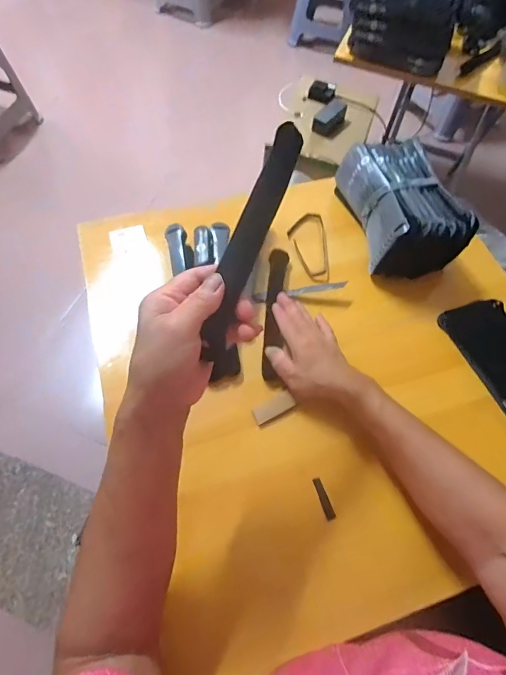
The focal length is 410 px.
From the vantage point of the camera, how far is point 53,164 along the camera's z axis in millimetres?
1441

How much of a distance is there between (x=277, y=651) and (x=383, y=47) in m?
1.029

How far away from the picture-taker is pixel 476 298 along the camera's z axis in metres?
0.582

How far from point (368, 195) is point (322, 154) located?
2.262 feet

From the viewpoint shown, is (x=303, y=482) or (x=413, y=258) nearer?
(x=303, y=482)

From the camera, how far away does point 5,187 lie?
1.386 metres

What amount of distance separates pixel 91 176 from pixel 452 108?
1334 mm

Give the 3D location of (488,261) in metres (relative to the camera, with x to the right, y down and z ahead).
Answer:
(0.353, -0.114, 0.619)

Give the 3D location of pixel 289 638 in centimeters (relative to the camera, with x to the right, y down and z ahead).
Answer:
(3.4, 28.0, 38.5)

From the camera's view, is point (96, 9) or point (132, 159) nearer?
point (132, 159)

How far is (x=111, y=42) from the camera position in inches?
85.83

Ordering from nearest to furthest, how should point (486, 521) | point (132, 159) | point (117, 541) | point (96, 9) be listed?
point (117, 541) < point (486, 521) < point (132, 159) < point (96, 9)

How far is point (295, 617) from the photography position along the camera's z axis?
394 millimetres

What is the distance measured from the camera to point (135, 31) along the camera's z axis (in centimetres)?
215.3

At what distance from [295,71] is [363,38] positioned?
1.524 meters

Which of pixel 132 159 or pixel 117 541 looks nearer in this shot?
pixel 117 541

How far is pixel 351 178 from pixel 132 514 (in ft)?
1.809

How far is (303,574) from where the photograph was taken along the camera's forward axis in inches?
16.23

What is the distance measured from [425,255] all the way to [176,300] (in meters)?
0.374

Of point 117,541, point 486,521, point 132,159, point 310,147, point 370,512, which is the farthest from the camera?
point 132,159

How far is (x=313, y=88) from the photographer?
133.2cm

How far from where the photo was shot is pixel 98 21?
2.136 meters

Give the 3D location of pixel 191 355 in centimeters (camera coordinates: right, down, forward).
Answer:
(-4.4, 1.3, 29.4)
